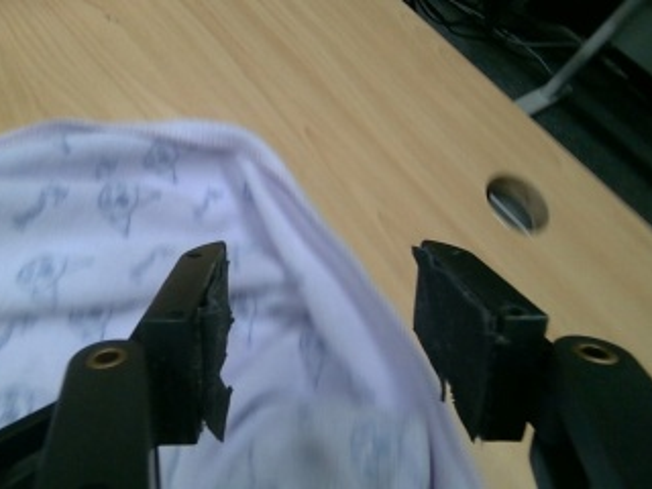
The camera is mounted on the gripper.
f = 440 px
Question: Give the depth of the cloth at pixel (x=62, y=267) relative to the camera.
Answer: That's 20.7cm.

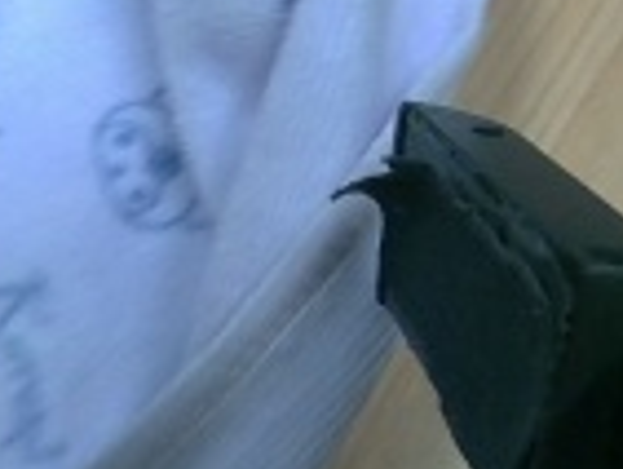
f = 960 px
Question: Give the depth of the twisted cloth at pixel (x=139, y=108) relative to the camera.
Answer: That's 15.4cm.

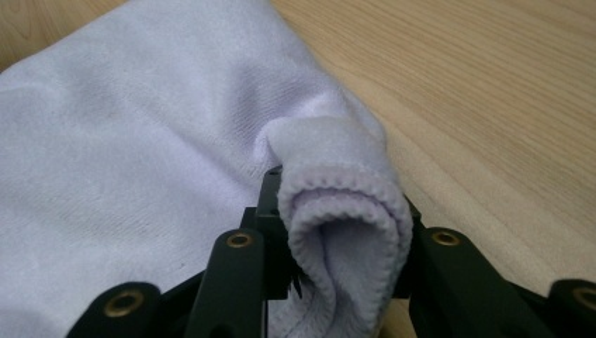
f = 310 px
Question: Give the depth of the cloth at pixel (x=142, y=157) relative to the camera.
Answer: That's 12.3cm.

